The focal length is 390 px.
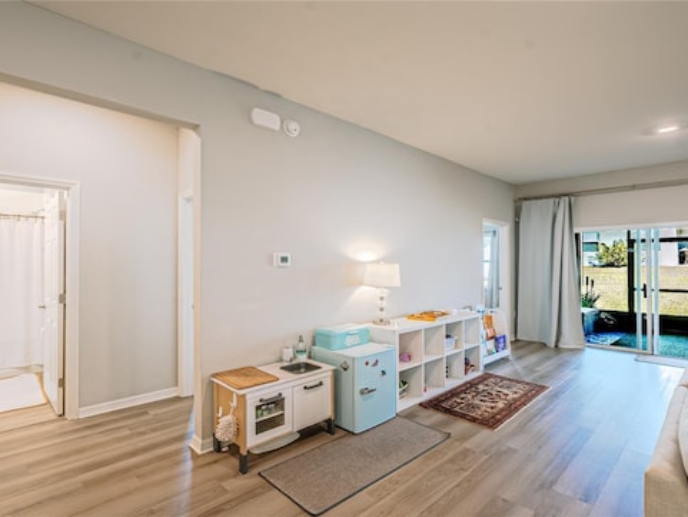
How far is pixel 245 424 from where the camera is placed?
2391 mm

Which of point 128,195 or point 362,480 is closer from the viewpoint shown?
point 362,480

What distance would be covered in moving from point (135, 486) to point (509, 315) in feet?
18.0

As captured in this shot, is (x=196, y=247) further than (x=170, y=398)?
No

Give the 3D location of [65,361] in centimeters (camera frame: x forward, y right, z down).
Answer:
(325, -231, 85)

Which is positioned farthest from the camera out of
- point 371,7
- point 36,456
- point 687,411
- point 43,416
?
point 43,416

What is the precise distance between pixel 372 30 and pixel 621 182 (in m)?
4.86

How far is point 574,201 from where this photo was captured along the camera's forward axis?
5.70 metres

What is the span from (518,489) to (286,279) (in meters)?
2.09

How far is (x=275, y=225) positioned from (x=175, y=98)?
1.10 metres

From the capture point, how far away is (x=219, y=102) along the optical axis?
2.76 metres

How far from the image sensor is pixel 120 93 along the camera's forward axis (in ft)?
7.67

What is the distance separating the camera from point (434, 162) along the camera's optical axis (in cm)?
472

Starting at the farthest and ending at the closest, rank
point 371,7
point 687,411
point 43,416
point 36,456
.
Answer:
point 43,416 > point 36,456 > point 371,7 > point 687,411

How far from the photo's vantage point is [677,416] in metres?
1.44

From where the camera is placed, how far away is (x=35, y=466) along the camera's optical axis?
97.2 inches

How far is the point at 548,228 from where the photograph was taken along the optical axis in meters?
5.83

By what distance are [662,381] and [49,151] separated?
619 centimetres

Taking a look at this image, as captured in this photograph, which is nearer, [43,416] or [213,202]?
[213,202]

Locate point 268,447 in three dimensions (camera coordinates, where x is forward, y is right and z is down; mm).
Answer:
(2652, -516, 1294)

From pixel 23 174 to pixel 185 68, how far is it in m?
1.57

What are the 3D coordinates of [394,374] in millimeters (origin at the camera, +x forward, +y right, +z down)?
(3250, 427, 981)

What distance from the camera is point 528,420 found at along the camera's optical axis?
3121mm
